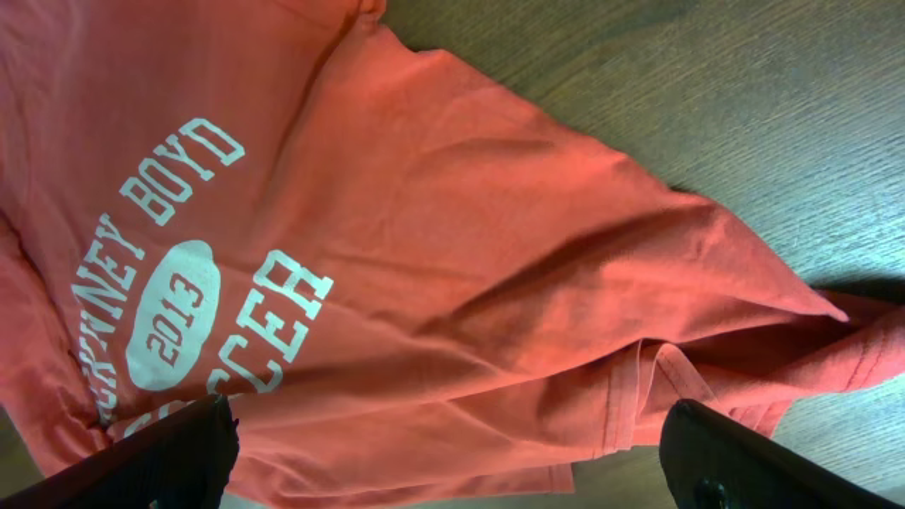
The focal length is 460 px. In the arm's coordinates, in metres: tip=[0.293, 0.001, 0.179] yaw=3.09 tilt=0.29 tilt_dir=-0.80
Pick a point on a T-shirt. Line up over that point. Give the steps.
T-shirt: at (318, 238)
Spot straight below the gripper: (517, 240)
Offset right in the picture ≈ -0.129 m
Offset up in the picture ≈ -0.005 m
Picture right, in the arm's axes = (cos(yaw), sin(yaw)) = (cos(3.09), sin(3.09)) = (-0.999, 0.052)
Picture up, in the arm's axes = (-sin(yaw), cos(yaw)) = (-0.052, -0.999)
Move = offset right × picture right + offset up × picture up = -0.129 × (-0.999, 0.052) + (-0.005) × (-0.052, -0.999) = (0.129, -0.002) m
New position = tip + move = (0.293, 0.001) + (0.129, -0.002) = (0.422, -0.001) m
Length of the move = √(0.129² + (-0.002)²) = 0.129 m
Lined up already (within 0.02 m)? 0.129 ≥ 0.02, so no
